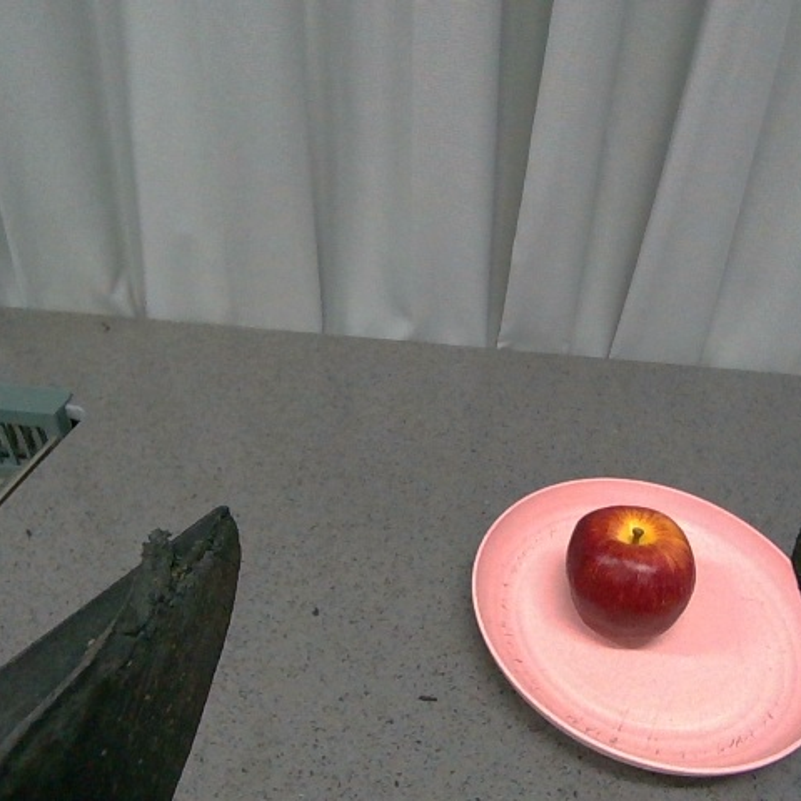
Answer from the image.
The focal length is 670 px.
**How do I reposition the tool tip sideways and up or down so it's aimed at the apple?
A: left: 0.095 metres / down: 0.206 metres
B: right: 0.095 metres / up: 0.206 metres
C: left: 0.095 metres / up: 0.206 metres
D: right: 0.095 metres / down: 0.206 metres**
D

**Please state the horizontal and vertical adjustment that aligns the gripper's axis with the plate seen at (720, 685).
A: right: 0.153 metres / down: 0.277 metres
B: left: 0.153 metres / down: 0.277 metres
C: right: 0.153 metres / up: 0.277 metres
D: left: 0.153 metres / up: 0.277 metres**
A

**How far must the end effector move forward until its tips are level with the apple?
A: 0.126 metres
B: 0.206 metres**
B

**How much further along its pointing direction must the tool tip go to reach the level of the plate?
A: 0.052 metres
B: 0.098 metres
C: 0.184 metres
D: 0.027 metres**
C

